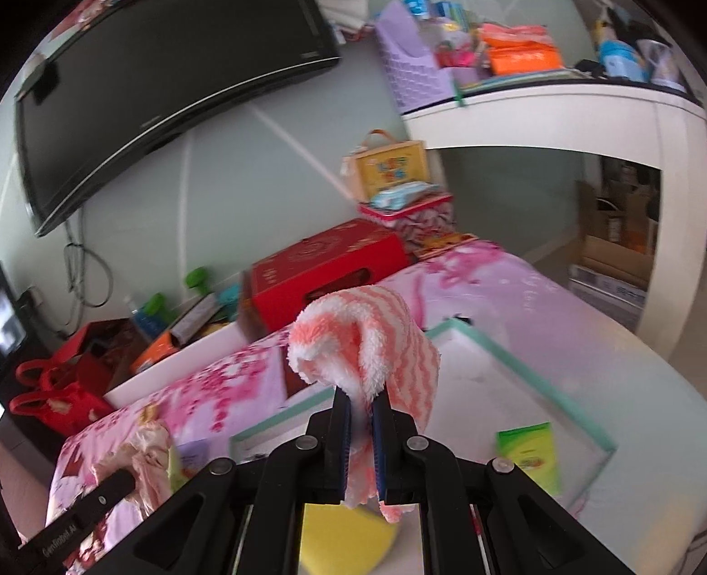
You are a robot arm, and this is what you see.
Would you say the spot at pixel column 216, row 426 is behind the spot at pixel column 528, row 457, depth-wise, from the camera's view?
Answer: yes
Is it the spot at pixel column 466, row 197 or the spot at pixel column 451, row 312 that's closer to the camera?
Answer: spot at pixel column 451, row 312
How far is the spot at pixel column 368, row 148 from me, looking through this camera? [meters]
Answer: 0.702
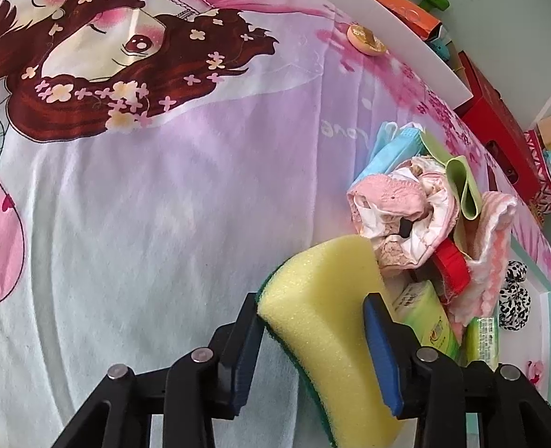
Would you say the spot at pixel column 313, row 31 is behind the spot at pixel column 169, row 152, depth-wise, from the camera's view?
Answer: yes
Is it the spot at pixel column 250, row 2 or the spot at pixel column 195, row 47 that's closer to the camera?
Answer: spot at pixel column 195, row 47
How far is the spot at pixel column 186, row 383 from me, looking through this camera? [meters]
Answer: 0.066
